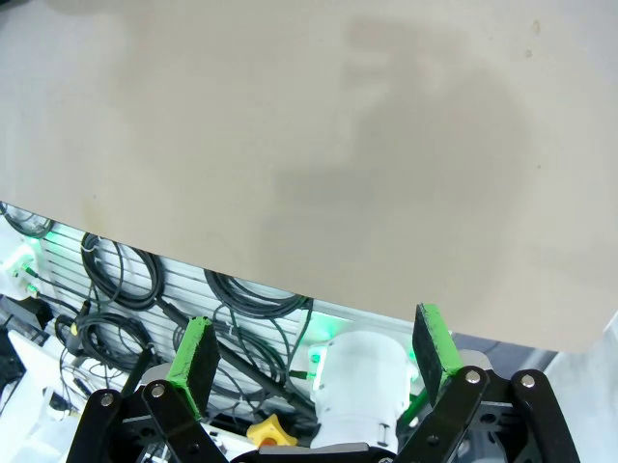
The estimated depth of the point at (x=193, y=21) from the camera is 23 cm.
The estimated depth of the point at (x=309, y=325) from the camera is 55 cm.
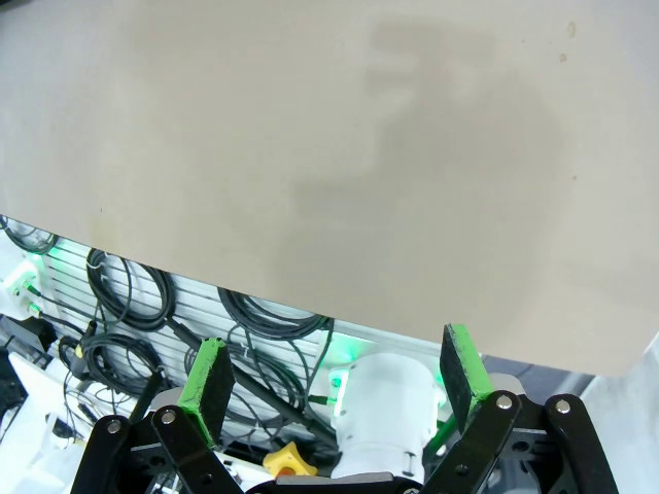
The estimated depth of the point at (x=456, y=199) from the camera is 26 cm.
The estimated depth of the point at (x=169, y=371) from the camera is 68 cm.
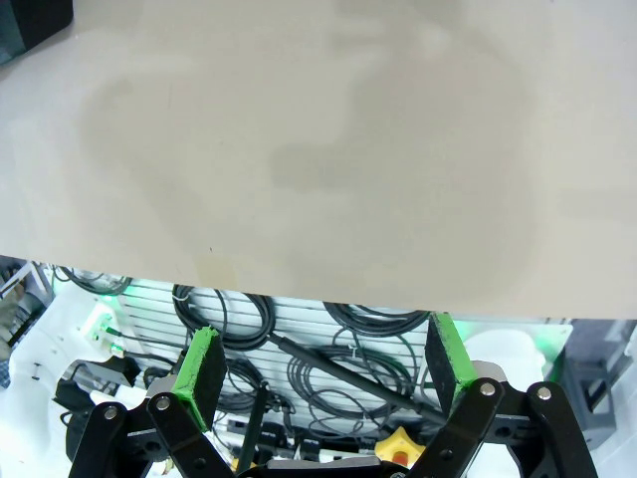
The estimated depth of the point at (x=358, y=97) from the camera is 23 cm.
The estimated depth of the point at (x=285, y=431) from the camera is 75 cm.
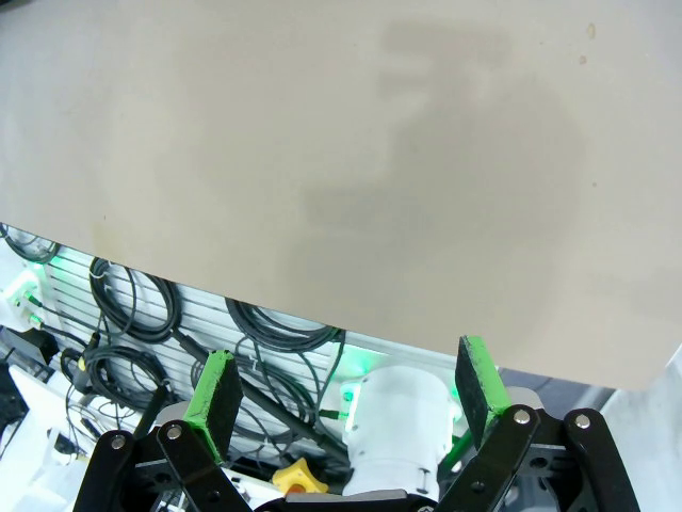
The estimated depth of the point at (x=262, y=212) from the camera is 30 cm.
The estimated depth of the point at (x=529, y=287) from the camera is 28 cm.
